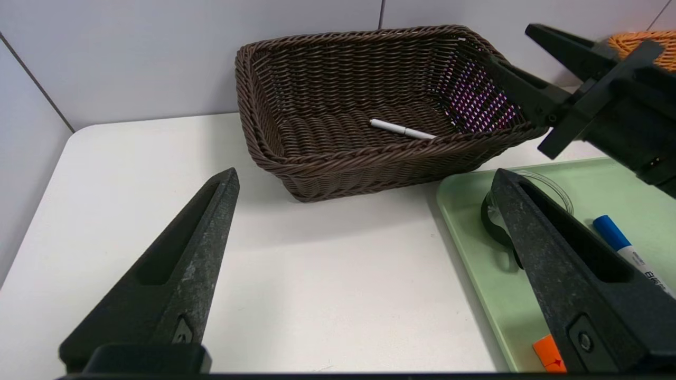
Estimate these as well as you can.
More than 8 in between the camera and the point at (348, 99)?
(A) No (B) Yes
B
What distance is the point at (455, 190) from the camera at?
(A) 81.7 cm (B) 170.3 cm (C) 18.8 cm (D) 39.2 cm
D
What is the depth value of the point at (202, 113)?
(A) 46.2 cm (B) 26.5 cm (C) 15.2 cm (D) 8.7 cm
A
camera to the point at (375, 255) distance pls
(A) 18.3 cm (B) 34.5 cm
B
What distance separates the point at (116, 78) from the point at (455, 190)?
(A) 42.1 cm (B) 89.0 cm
A
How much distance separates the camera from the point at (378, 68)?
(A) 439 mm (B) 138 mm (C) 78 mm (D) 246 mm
A
